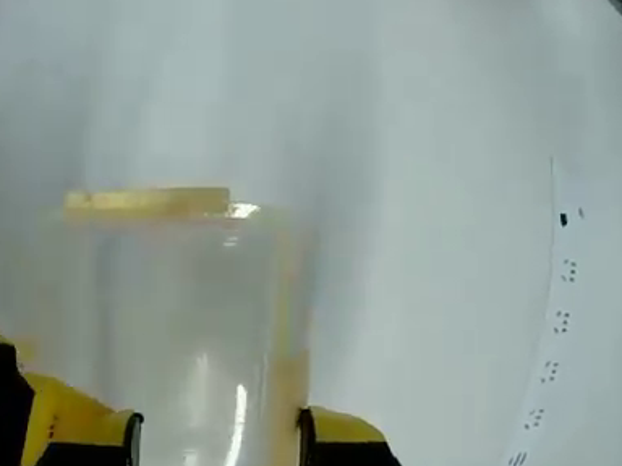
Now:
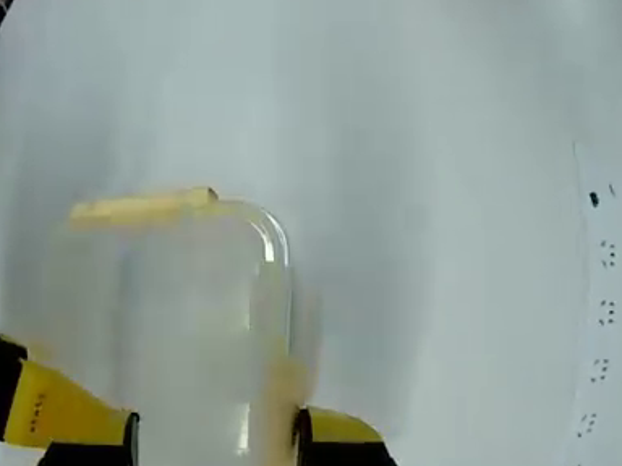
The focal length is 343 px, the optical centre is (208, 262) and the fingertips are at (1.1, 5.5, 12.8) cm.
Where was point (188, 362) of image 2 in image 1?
[186, 357]
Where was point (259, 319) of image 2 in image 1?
[265, 322]
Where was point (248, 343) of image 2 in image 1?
[251, 345]
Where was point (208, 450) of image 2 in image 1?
[204, 441]
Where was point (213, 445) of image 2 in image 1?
[209, 437]
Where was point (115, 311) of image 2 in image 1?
[105, 305]
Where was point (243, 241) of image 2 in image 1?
[251, 243]
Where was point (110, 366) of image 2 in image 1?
[98, 361]
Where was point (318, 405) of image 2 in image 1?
[317, 404]
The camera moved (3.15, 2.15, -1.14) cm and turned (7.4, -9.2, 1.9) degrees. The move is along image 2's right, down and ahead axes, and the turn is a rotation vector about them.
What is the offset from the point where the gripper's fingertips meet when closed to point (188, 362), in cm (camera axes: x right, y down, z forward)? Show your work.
In image 1: (186, 357)
Lens distortion: small
With the camera's turn undone = (186, 357) rotated by (-7.4, 9.2, -1.9) degrees = (246, 407)
Disparity in x = 246 - 188 = 58 px
Pixels from centre = 246 - 208 = 38 px
Depth = (focal length · move right - pixels from centre · move ahead) / disparity = (343 · 3.15 - 38 · (-1.14)) / 58 = (1080.45 - (-43.32)) / 58 = 1123.77 / 58 = 19.4 cm
Right of the camera ≈ -1.2 cm
Down from the camera ≈ 5.8 cm
Offset = (right, down, depth) - fingertips = (-1.2, 5.8, 19.4) - (1.1, 5.5, 12.8) = (-2.3, 0.3, 6.6) cm
Between the fingers? no
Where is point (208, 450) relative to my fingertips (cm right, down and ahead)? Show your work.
In image 1: (204, 441)
Lens distortion: noticeable, but triangulation still works here
With the camera's turn undone = (204, 441) rotated by (-7.4, 9.2, -1.9) degrees = (269, 504)
Disparity in x = 269 - 208 = 61 px
Pixels from centre = 269 - 208 = 61 px
Depth = (focal length · move right - pixels from centre · move ahead) / disparity = (343 · 3.15 - 61 · (-1.14)) / 61 = (1080.45 - (-69.54)) / 61 = 1149.99 / 61 = 18.9 cm
Right of the camera ≈ 0.0 cm
Down from the camera ≈ 11.6 cm
Offset = (right, down, depth) - fingertips = (0.0, 11.6, 18.9) - (1.1, 5.5, 12.8) = (-1.1, 6.1, 6.1) cm
Between the fingers? no
